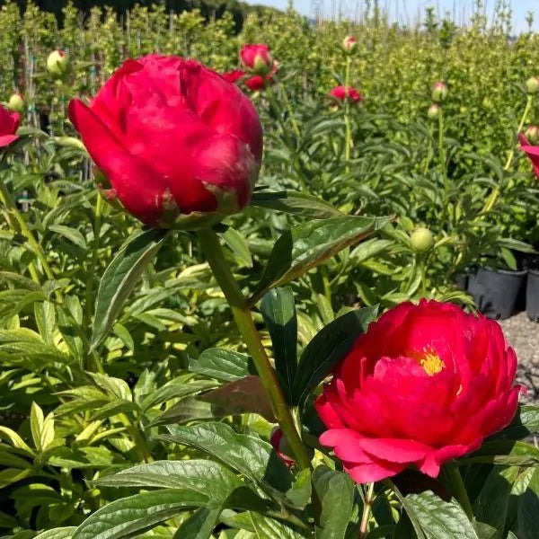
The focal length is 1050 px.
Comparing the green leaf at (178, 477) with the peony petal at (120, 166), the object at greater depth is the green leaf.
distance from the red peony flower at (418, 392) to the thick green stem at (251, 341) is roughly 10.7 cm
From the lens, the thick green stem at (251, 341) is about 64.5 cm away.
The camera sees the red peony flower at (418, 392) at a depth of 60.8 cm.
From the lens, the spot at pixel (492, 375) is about 62.4 cm away.
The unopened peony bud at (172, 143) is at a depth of 58.4 cm.
